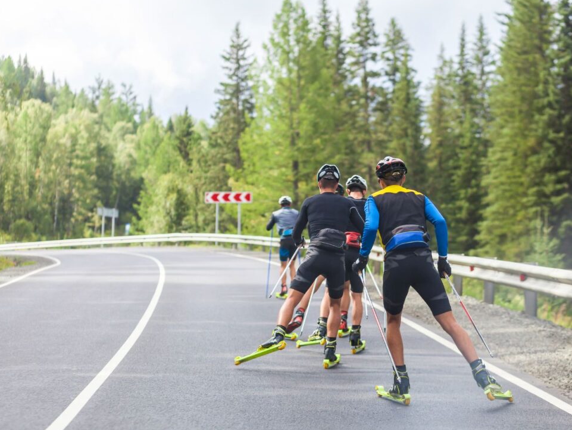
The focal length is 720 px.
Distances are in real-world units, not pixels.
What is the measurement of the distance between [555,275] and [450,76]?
63.1 m

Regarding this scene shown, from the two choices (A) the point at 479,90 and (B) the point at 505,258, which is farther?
(A) the point at 479,90

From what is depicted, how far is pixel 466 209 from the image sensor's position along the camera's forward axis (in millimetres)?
57712

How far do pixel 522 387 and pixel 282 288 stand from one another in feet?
26.1

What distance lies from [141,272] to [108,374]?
1316cm

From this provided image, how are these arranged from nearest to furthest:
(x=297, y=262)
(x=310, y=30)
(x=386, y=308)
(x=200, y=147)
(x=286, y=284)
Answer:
(x=386, y=308), (x=286, y=284), (x=297, y=262), (x=310, y=30), (x=200, y=147)

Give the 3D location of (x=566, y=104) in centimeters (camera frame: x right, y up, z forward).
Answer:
(1773, 695, 4552)

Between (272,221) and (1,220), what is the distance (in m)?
52.5

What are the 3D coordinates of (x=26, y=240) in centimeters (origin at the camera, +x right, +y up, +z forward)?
(-2410, -238, 6736)

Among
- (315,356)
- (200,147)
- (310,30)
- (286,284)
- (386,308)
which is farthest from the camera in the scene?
(200,147)

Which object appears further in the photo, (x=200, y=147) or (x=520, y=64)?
(x=200, y=147)

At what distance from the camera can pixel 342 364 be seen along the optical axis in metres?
7.83

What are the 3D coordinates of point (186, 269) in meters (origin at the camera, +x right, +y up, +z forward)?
(-2.93, -1.59, 21.32)

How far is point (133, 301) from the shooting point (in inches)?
524

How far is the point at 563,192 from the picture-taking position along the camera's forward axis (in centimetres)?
4457

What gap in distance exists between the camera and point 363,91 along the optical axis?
6137cm

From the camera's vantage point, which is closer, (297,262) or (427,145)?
(297,262)

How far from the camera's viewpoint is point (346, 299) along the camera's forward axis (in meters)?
9.53

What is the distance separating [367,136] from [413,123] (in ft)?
12.9

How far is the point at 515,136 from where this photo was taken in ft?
158

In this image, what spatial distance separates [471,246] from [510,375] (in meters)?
52.4

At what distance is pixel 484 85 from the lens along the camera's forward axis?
70028 millimetres

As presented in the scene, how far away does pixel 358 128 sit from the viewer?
59.9 meters
